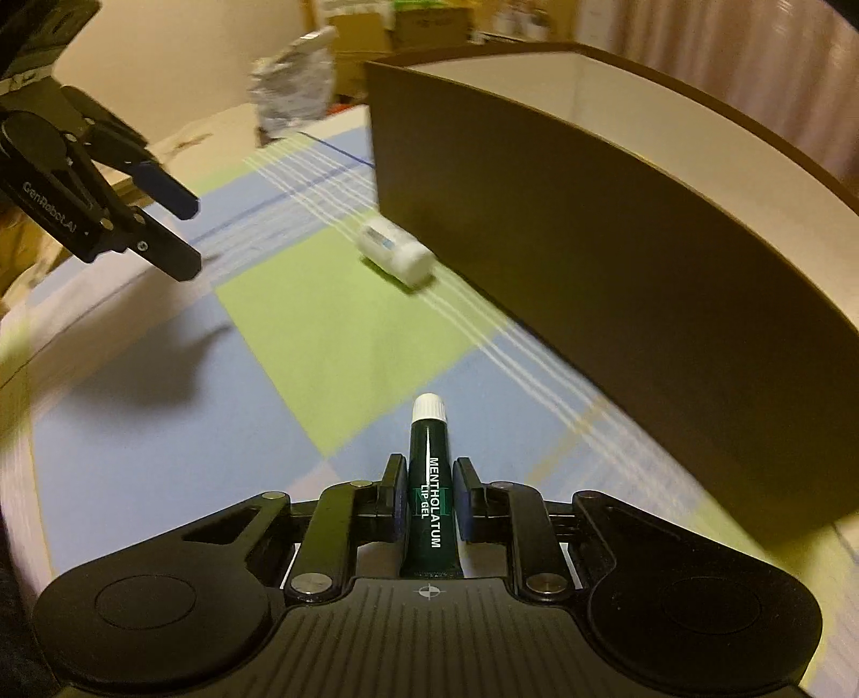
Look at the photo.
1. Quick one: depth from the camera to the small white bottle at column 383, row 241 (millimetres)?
Maybe 219mm.
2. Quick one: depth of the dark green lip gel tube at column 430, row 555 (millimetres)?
Maybe 101mm.
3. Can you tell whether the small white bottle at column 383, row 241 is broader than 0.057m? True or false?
false
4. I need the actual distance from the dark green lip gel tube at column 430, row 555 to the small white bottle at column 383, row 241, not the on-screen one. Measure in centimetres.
Around 17.3cm.
